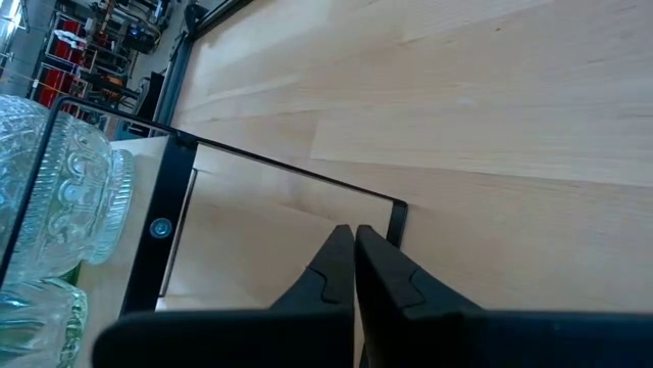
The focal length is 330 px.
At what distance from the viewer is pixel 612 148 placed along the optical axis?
0.14 m

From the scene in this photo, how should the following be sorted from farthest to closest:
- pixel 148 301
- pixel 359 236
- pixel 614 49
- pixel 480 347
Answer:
pixel 614 49, pixel 148 301, pixel 359 236, pixel 480 347

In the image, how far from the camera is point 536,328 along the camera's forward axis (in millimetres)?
34

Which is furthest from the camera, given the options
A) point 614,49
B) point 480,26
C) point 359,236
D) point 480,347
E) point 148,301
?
point 480,26

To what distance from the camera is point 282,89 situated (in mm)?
372

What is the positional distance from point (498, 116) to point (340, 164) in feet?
0.41

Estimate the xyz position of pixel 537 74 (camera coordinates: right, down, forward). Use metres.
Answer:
(0.113, -0.057, 0.172)

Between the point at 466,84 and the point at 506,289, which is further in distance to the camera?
the point at 466,84

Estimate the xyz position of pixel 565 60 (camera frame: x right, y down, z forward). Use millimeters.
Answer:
(122, -61, 163)

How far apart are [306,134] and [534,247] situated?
0.21 m

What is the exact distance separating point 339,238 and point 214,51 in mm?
602

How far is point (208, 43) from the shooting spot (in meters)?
0.64

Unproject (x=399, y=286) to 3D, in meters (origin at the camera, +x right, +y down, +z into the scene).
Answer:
(0.015, 0.021, 0.066)

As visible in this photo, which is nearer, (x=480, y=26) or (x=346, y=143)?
(x=480, y=26)

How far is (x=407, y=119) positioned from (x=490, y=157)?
0.07 meters

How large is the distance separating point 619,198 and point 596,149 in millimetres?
24

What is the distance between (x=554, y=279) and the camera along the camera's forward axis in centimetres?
14.8

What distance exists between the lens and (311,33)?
1.151ft

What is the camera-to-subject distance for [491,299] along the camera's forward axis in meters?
0.17

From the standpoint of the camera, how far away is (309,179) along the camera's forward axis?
0.30 metres

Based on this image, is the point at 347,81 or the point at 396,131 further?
the point at 347,81

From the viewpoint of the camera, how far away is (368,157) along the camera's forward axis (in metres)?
0.25

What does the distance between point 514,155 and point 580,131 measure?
0.096 ft
